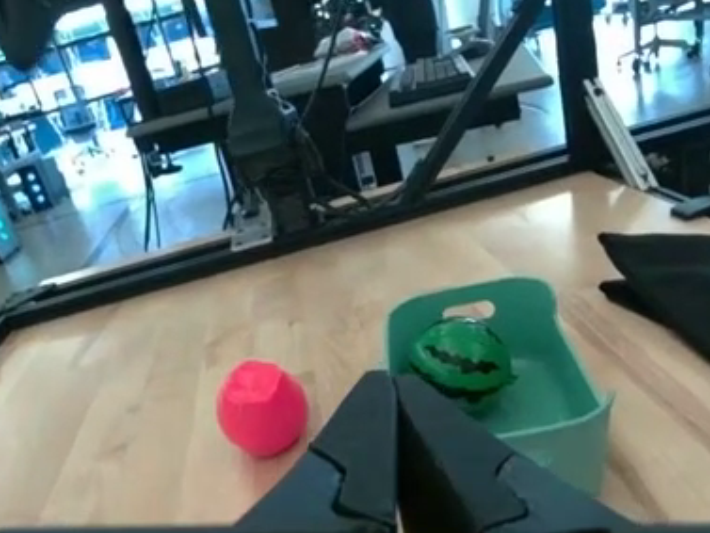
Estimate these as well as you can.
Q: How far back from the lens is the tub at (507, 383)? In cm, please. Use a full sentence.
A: The distance between the lens and the tub at (507, 383) is 35.7cm.
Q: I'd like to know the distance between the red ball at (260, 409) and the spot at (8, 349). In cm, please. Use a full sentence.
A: A string stretched from the red ball at (260, 409) to the spot at (8, 349) would measure 44.9cm.
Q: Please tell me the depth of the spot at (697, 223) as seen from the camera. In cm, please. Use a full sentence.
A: From the lens, the spot at (697, 223) is about 54.7cm away.
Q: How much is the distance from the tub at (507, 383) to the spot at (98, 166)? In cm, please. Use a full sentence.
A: Between the tub at (507, 383) and the spot at (98, 166), the distance is 501.0cm.
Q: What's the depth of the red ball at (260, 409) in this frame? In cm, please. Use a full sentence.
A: Along the camera's viewing axis, the red ball at (260, 409) is 35.9cm out.
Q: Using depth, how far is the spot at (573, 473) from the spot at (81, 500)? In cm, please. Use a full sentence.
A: Between the spot at (573, 473) and the spot at (81, 500), the distance is 30.0cm.
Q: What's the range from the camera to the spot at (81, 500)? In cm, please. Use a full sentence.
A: Seen from the camera, the spot at (81, 500) lies at a depth of 37.9cm.
